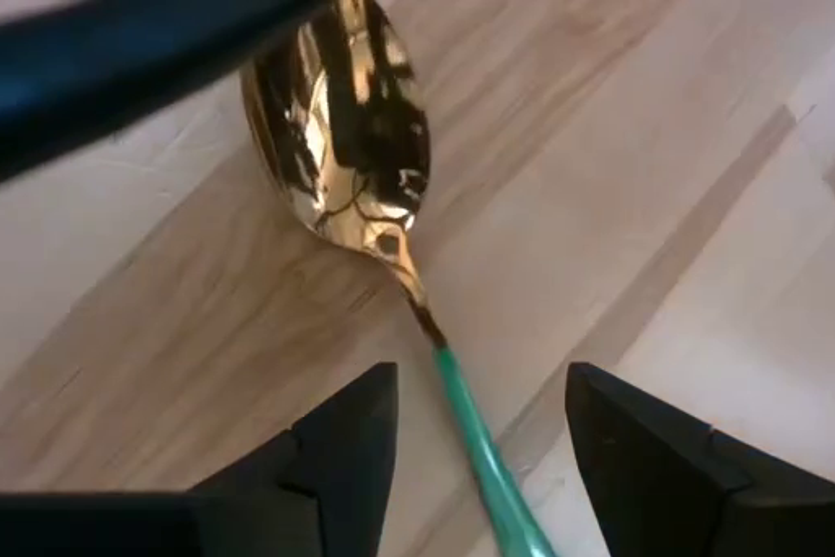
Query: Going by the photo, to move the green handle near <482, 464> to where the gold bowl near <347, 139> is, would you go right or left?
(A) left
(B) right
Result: (A) left
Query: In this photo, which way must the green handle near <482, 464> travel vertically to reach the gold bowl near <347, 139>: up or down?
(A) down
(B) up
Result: (B) up
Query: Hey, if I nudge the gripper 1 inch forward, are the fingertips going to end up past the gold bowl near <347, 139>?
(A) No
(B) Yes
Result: (B) Yes
